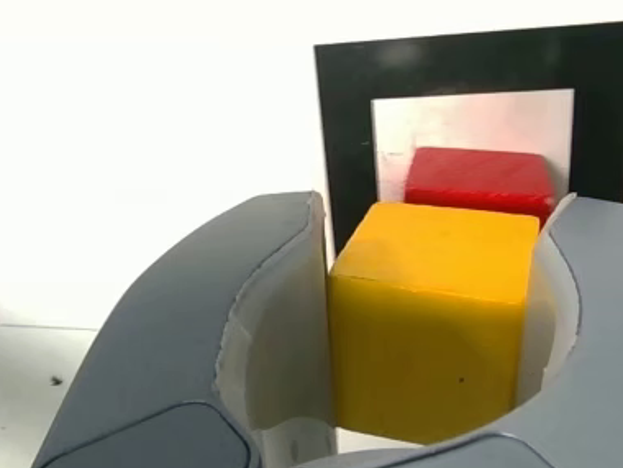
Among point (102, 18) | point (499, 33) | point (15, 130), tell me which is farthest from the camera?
point (15, 130)

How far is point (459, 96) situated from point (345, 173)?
0.151ft

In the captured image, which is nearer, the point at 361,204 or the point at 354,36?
the point at 354,36

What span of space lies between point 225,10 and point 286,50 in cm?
2.3

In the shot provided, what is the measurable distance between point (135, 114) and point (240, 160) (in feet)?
0.136

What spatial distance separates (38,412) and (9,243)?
0.090 meters

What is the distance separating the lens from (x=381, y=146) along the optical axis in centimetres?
21.5

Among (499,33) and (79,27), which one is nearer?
(499,33)

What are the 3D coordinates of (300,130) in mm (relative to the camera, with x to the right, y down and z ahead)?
(-4, -35, 219)

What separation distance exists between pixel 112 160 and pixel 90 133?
1.2 centimetres

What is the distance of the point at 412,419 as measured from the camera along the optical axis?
0.427ft

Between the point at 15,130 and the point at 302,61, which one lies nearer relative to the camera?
the point at 302,61

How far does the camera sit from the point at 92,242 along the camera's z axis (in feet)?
0.849

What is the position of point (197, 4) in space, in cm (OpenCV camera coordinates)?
(-3.7, -7.5, 21.2)

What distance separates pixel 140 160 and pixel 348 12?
94 millimetres

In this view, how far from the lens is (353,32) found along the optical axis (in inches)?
7.99

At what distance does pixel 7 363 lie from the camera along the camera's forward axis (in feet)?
0.978

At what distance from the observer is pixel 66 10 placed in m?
0.223

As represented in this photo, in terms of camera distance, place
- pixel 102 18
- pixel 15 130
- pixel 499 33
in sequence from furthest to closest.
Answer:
pixel 15 130
pixel 102 18
pixel 499 33

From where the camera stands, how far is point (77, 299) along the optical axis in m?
0.272

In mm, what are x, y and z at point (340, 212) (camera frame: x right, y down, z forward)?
(10, -7, 228)

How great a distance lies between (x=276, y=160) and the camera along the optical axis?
8.89 inches

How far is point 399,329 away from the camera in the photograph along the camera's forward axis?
0.124 meters
